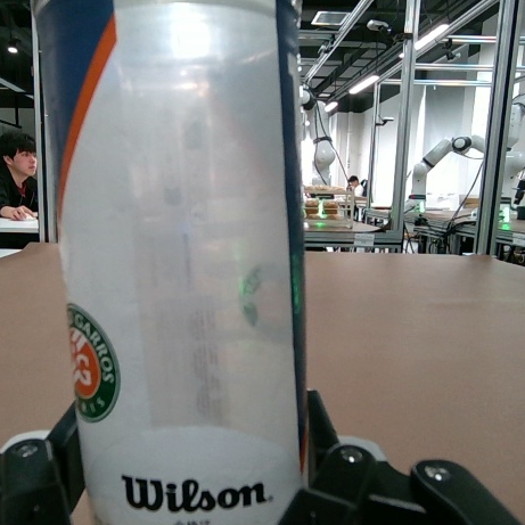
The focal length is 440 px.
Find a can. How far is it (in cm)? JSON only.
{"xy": [171, 75], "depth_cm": 9.7}
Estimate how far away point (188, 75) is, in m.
0.097
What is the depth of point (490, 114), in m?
1.115
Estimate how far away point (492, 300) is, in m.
0.676
